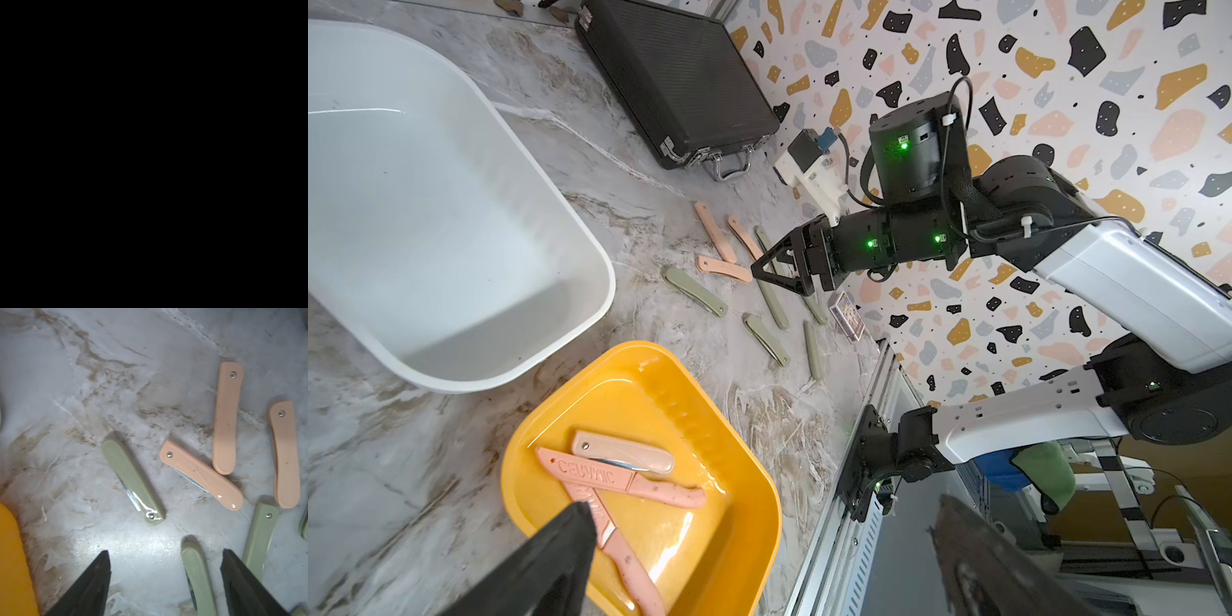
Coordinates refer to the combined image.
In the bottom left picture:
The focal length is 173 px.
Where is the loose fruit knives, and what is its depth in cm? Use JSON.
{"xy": [226, 417], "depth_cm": 16.5}
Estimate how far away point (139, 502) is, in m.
0.182
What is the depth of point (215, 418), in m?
0.170
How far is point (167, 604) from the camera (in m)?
0.205
